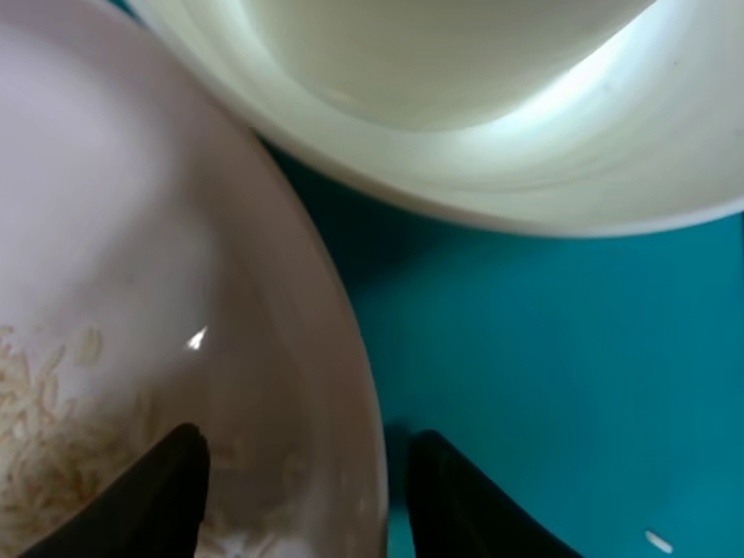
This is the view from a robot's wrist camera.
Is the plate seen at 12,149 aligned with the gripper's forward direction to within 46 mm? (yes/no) no
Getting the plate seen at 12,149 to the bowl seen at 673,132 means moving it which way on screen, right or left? right
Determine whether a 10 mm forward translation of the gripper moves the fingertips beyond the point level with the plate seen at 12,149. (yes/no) no
